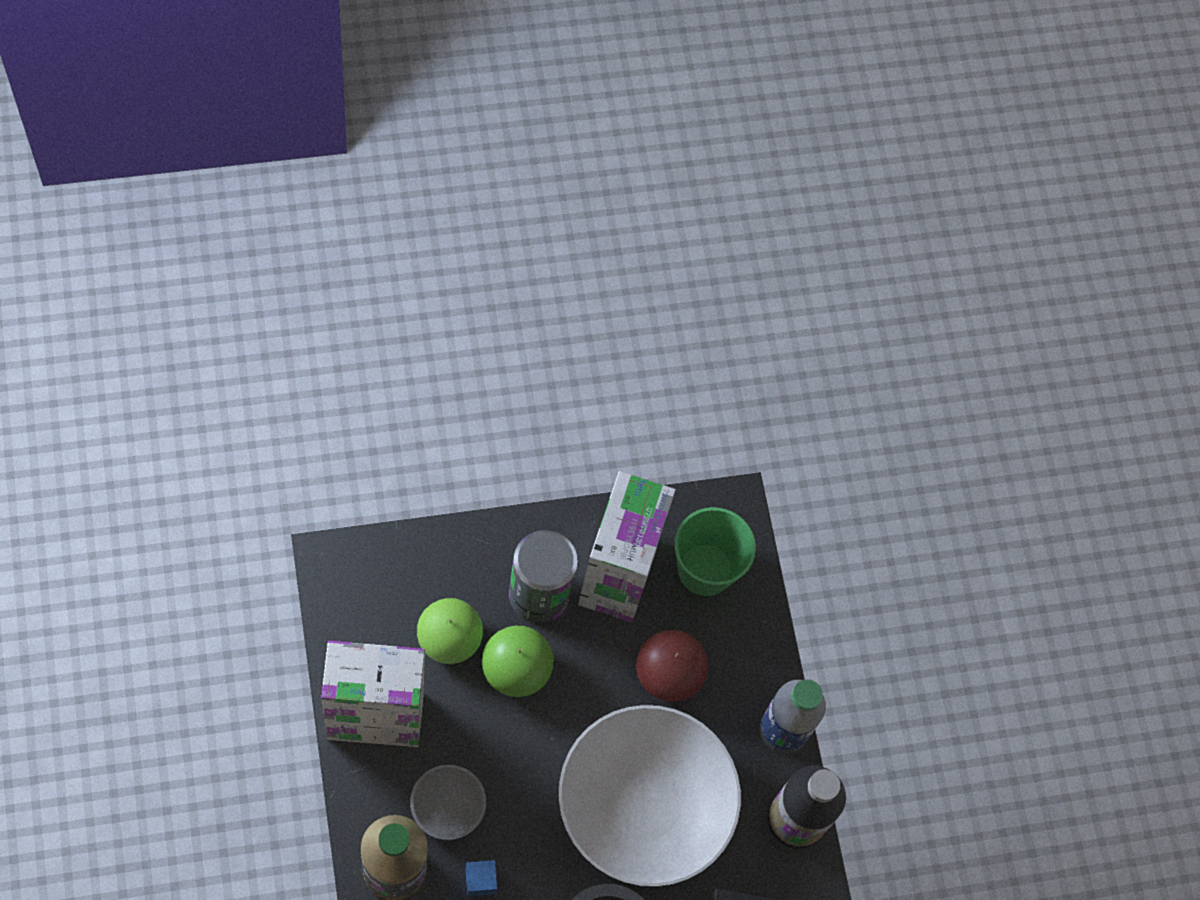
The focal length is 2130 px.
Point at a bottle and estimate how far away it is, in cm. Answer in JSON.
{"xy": [793, 715], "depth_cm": 217.3}
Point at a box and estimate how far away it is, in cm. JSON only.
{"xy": [373, 693], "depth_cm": 209.4}
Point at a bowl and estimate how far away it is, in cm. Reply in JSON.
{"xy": [448, 802], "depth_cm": 222.4}
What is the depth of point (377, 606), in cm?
230.0
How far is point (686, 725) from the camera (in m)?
2.242
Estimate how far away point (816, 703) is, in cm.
215.1
